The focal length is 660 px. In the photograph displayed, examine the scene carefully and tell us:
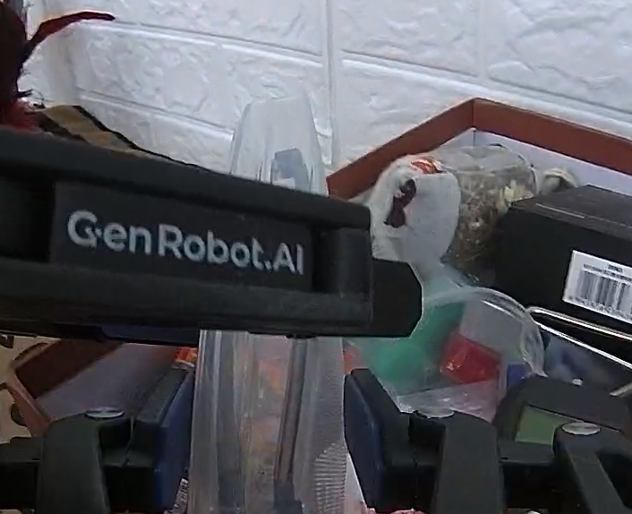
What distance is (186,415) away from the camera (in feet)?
0.39

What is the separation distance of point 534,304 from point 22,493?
0.22 m

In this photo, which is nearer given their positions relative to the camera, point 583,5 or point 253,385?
point 253,385

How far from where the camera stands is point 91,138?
0.60 meters

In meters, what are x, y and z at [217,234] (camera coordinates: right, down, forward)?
(-0.009, -0.002, 0.063)

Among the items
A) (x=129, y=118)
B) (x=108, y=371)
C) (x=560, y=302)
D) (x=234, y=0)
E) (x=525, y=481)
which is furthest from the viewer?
(x=129, y=118)

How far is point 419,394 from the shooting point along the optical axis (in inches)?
9.80

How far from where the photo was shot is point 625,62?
29.7cm

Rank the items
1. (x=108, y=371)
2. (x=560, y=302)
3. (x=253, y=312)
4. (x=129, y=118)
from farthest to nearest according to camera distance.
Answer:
(x=129, y=118), (x=560, y=302), (x=108, y=371), (x=253, y=312)

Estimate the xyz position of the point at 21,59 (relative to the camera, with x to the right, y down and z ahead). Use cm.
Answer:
(-25.3, -16.9, 52.0)

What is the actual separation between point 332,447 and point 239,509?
21 mm

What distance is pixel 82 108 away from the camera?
622mm

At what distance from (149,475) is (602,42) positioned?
0.30 m

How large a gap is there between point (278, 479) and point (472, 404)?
0.14 meters

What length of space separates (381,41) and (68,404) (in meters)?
0.28

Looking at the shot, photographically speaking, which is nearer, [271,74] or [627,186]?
[627,186]

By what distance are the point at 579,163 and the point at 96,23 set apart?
1.403ft

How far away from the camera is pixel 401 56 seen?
37.9cm

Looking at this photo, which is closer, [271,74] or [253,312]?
[253,312]

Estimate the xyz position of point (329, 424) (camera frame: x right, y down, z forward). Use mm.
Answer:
(3, 31, 123)

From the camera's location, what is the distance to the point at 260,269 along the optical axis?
67 mm

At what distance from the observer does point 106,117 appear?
23.88 inches

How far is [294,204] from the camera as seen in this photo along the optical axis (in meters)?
0.07
